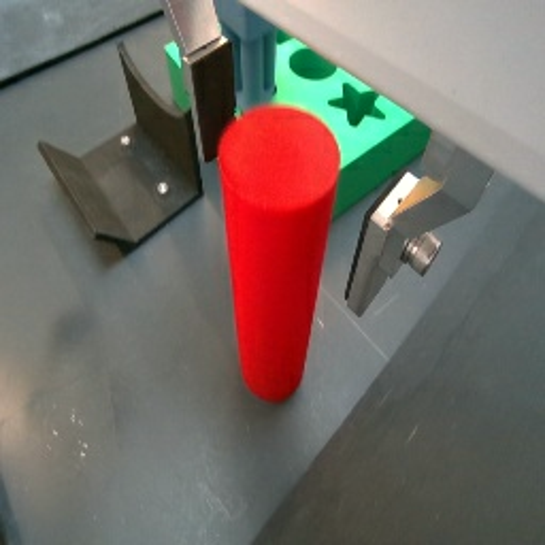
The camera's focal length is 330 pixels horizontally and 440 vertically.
Prompt: Range to point 316,422? Tell me briefly.
Response: Around 23.4 cm.

Prompt: Which is farther from the spot the photo was taken from, point 516,311 or point 465,431? Tell me briefly.
Response: I think point 516,311.

Prompt: distance from camera to point 109,145? Tell me briefly.
Response: 35.7 cm, roughly.

Prompt: Point 260,318 vs point 52,450, which is nearer the lens? Tell me briefly.
Response: Should be point 260,318.

Prompt: What distance separates point 424,473 from the camera? Tell me briefly.
Response: Estimated at 16.4 cm.

